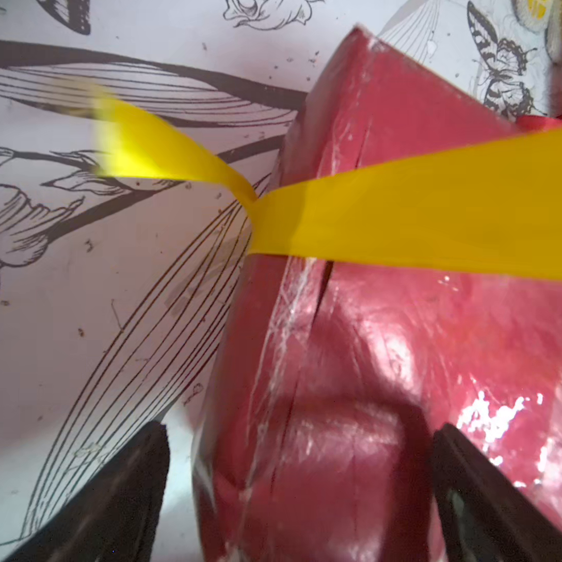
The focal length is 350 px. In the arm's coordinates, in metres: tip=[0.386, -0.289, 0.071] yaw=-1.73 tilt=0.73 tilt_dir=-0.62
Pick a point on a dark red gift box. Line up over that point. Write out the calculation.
Dark red gift box: at (364, 354)
Where the gripper would land: (301, 442)
Gap right in the image ~ 0.008 m
Gap up in the image ~ 0.024 m
Image right, in the arm's axes = (cos(yaw), sin(yaw)) = (cos(-1.73), sin(-1.73)) = (-0.159, -0.987)
Image up, in the arm's axes = (-sin(yaw), cos(yaw)) = (0.987, -0.159)
Move = gap right * image right + gap up * image up = 0.008 * (-0.159, -0.987) + 0.024 * (0.987, -0.159) = (0.022, -0.012) m
Target = tip + move = (0.386, -0.289) + (0.022, -0.012) = (0.408, -0.301) m
Length of the move = sqrt(0.022**2 + (-0.012)**2) = 0.025 m
Lined up to begin with (within 0.02 m)? 0.025 >= 0.02, so no
